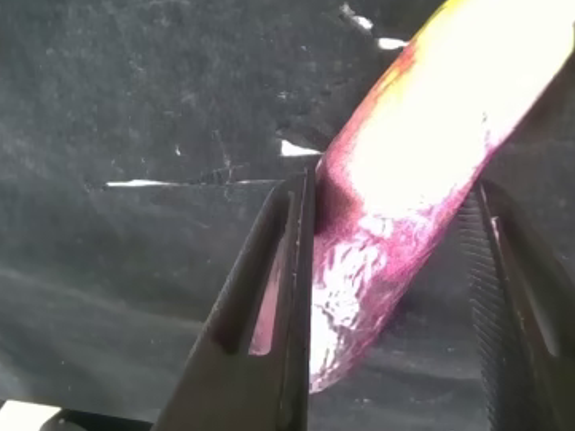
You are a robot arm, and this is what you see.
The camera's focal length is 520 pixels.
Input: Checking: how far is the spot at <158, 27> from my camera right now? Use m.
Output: 0.137 m
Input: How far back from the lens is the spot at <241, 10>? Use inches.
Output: 4.9 in
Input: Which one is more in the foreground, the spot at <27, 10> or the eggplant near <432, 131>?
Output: the eggplant near <432, 131>
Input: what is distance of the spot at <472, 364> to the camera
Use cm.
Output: 20.4 cm
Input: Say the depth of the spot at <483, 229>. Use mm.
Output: 107 mm
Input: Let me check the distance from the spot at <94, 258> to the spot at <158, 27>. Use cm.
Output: 12.6 cm
